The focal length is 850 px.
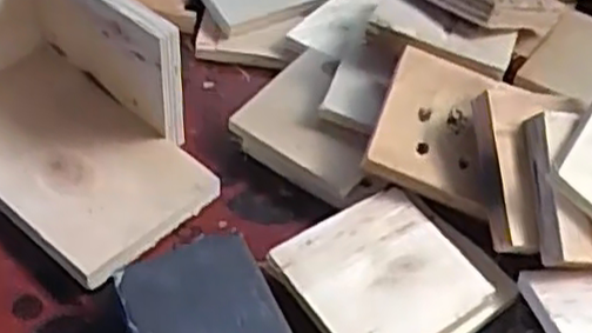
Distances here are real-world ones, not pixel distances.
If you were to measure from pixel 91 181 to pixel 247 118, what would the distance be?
10.2 centimetres

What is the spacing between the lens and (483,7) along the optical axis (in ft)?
1.817

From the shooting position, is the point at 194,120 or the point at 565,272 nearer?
the point at 565,272

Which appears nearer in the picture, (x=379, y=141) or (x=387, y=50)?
(x=379, y=141)

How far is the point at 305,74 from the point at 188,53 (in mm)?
84

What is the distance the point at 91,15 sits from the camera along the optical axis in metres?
0.493

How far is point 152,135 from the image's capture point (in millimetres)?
516

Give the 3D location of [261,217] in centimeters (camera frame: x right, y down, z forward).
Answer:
(-2.1, 3.0, 50.6)

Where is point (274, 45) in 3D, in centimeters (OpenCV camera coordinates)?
(-1.5, -8.2, 57.9)

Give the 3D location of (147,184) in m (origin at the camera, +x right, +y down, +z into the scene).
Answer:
(-0.087, 0.010, 0.490)

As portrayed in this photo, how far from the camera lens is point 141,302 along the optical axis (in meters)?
0.416

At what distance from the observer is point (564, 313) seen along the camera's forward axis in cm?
44.4

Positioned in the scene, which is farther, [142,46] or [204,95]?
[204,95]

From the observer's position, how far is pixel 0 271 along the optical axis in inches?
18.19

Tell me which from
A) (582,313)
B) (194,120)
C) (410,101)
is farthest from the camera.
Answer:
(194,120)

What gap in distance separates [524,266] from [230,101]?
0.215 metres

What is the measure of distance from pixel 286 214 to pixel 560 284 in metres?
0.157

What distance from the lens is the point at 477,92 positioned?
51.3 centimetres

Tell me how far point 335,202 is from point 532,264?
0.372ft

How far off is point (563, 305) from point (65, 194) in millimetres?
278

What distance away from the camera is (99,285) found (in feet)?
1.482

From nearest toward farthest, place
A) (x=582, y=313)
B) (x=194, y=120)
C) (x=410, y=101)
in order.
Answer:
(x=582, y=313)
(x=410, y=101)
(x=194, y=120)

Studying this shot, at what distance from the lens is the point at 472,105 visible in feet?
1.667
